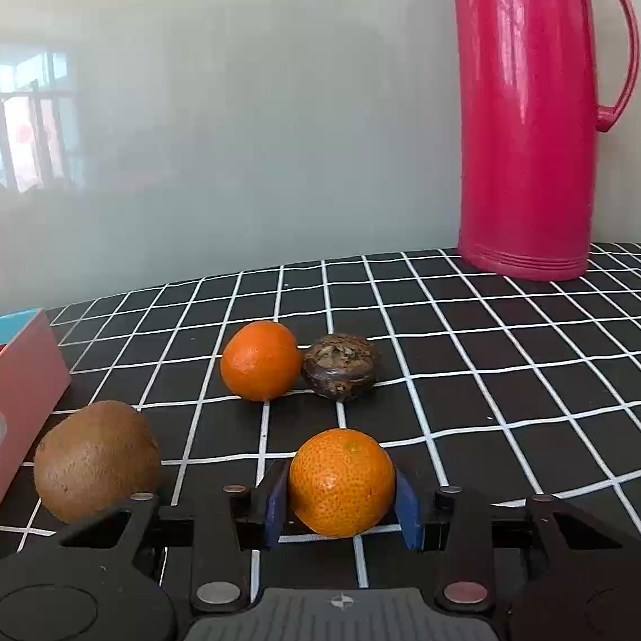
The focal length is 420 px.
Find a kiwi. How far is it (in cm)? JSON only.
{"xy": [103, 455], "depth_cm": 14.3}
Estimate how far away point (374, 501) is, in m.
0.13
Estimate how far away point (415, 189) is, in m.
0.41
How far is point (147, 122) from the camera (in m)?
0.34
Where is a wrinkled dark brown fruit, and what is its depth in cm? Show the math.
Position in the image: (341, 363)
Endpoints: (303, 361), (376, 373)
Apparent size = √((376 - 303)² + (373 - 361)²) = 74 px
True size ≈ 3.9 cm
Distance from the camera = focal length · true size / apparent size = 420 · 3.9 / 74 = 22.1 cm
